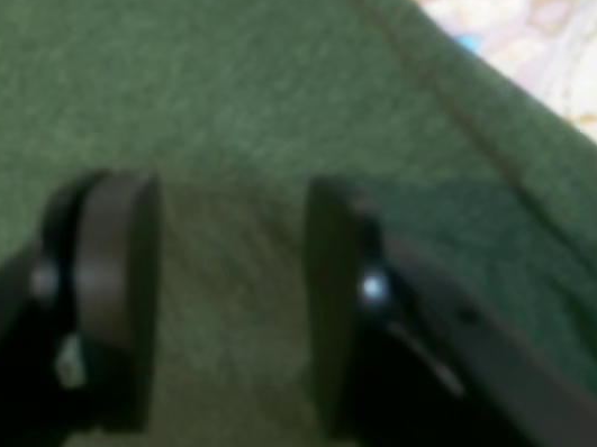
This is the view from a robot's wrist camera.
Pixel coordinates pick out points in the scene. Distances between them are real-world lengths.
A straight line from pixel (93, 0) to pixel (264, 210) would be 96 mm long.
From pixel (270, 340) to pixel (464, 81) it is 94 mm.
Pixel (93, 0) sits 209 mm from the camera.
Pixel (453, 245) has a depth from the camera of 177 mm.
From the lens, pixel (264, 425) is about 195 mm away.
Pixel (160, 125) has a depth from the camera of 203 mm.
